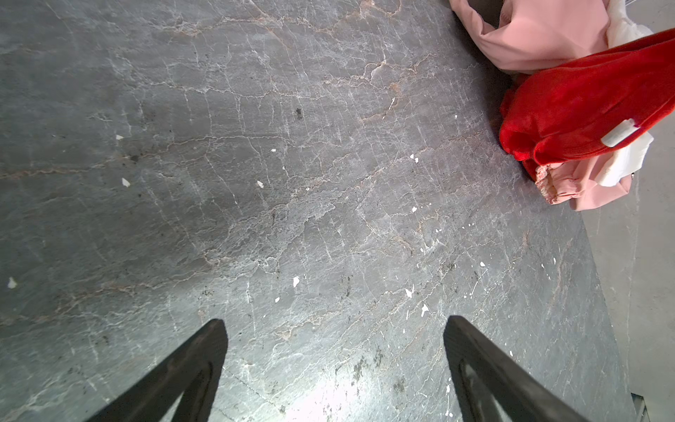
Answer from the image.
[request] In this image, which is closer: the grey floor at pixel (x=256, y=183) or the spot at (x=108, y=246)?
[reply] the spot at (x=108, y=246)
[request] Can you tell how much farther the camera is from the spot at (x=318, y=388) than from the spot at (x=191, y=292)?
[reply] 0.026 meters
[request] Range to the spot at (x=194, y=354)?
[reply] 0.077 meters
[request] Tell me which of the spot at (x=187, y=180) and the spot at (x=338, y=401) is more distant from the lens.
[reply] the spot at (x=338, y=401)
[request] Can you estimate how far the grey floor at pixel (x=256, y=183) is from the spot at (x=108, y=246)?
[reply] 0.082 meters
